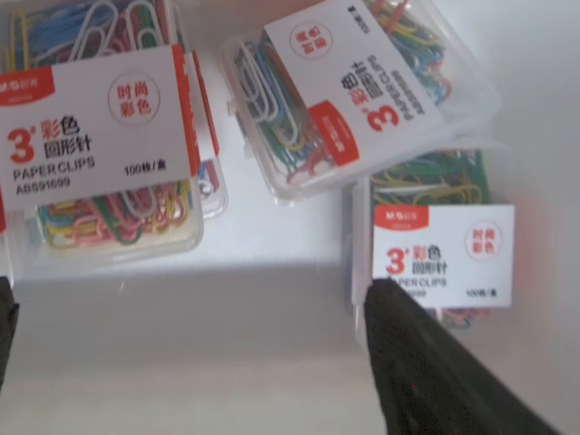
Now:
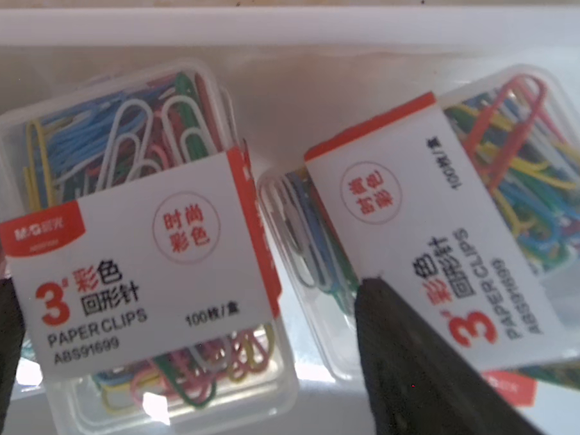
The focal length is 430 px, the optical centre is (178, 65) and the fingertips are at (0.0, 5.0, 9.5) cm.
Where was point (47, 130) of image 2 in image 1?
[29, 21]
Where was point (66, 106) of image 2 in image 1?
out of view
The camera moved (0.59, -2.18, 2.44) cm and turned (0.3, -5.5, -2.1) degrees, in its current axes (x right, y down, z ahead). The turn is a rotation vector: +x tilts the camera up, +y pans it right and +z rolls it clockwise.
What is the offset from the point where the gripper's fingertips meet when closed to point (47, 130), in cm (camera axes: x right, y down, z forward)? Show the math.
In image 1: (29, 21)
Lens distortion: small
Corrected for the turn = (29, 21) rotated by (-0.3, 5.5, 2.1) degrees = (76, 20)
Parallax in y = 20 - 130 = -110 px
Pixels from centre = 20 - 65 = -45 px
Depth = (focal length * move down - pixels from centre * move ahead) / parallax = (430 * (-2.18) - (-45) * 2.44) / (-110) = (-937.4 - (-109.8)) / (-110) = -827.6 / (-110) = 7.5 cm
Right of the camera = (x - centre x) * depth / focal length = (47 - 178) * 7.5 / 430 = -2.3 cm
Down from the camera = (y - centre y) * depth / focal length = (130 - 65) * 7.5 / 430 = 1.1 cm
From the fingertips = (right, down, depth) - fingertips = (-2.3, 1.1, 7.5) - (0.0, 5.0, 9.5) = (-2.3, -3.9, -2.0) cm
Between the fingers? no
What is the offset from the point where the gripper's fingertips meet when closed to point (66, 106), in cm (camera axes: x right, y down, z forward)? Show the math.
In image 1: out of view, so can't triangulate
Depth ~ 8.5 cm
Right of the camera = (x - centre x) * depth / focal length = (66 - 178) * 8.5 / 430 = -2.2 cm
Down from the camera = (y - centre y) * depth / focal length = (106 - 65) * 8.5 / 430 = 0.8 cm
From the fingertips = (right, down, depth) - fingertips = (-2.2, 0.8, 8.5) - (0.0, 5.0, 9.5) = (-2.2, -4.2, -1.0) cm
Between the fingers? no
